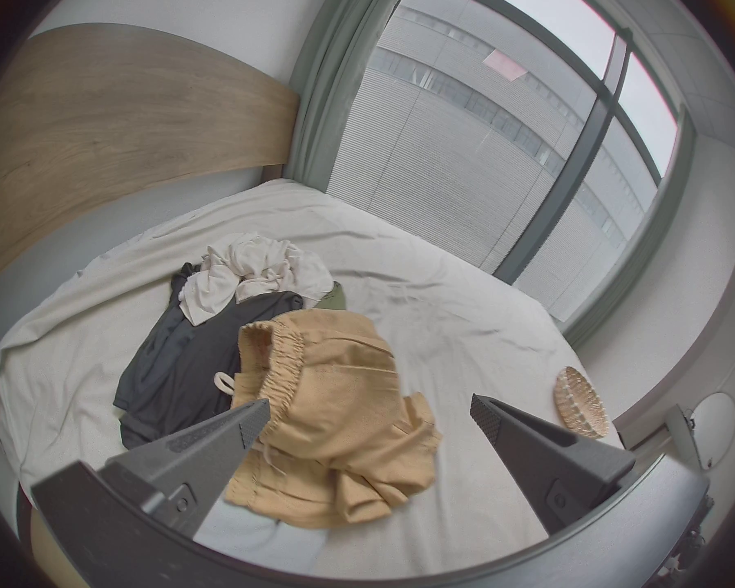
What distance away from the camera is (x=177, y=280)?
30.4cm

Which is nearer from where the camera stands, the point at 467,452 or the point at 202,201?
the point at 467,452

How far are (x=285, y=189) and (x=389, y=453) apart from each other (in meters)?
1.073

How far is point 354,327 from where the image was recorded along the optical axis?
255 millimetres

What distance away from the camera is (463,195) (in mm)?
1199

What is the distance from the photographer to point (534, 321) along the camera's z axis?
3.177 ft

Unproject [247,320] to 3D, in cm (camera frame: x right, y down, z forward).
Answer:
(-18.1, 4.1, 29.1)

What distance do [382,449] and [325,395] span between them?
105 mm

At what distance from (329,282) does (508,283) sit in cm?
142.1

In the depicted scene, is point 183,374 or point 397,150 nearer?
point 183,374

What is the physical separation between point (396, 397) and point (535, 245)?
1512 millimetres

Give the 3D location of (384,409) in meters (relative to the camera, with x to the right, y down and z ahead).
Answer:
(0.019, 0.123, 0.209)

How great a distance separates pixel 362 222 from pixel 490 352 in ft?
2.554

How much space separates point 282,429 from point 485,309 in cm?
84.1

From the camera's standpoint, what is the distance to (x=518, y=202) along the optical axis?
1164 millimetres

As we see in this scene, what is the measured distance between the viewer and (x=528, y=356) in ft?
2.097

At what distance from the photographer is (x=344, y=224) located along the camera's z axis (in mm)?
858

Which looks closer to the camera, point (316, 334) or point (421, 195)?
point (316, 334)

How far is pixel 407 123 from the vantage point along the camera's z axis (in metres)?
1.003

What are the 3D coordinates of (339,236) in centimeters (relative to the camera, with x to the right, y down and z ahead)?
(-9.9, -20.8, 74.4)

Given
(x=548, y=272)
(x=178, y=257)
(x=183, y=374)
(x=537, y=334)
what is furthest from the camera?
(x=548, y=272)

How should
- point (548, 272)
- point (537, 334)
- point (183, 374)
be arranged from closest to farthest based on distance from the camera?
point (183, 374) < point (537, 334) < point (548, 272)

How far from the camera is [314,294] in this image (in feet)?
1.333
